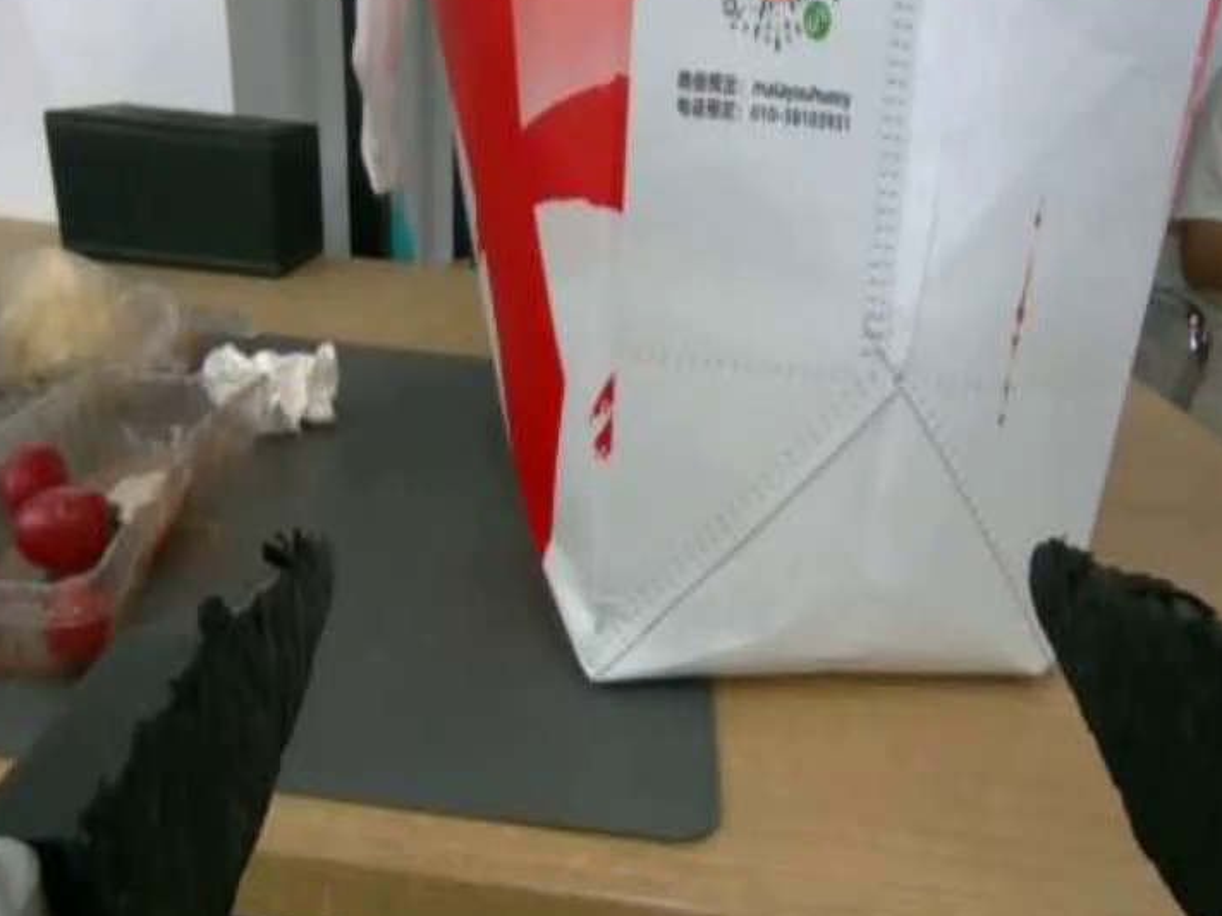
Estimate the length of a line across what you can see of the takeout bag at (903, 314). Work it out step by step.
Real size ≈ 24.5 cm
Opposite edges: (490, 314), (1142, 314)
Apparent size = 1142 - 490 = 652 px
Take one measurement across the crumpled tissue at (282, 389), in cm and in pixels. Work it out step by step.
Real size ≈ 7.1 cm
Opposite edges: (205, 389), (337, 389)
Apparent size = 337 - 205 = 132 px
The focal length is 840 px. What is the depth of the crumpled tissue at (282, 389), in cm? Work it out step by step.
Depth = focal length · real size / apparent size = 840 · 7.1 / 132 = 45.2 cm
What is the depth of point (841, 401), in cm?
29.3
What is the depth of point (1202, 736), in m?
0.089
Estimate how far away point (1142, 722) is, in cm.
9.8
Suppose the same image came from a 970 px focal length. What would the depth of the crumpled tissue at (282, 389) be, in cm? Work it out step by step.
Depth = focal length · real size / apparent size = 970 · 7.1 / 132 = 52.2 cm
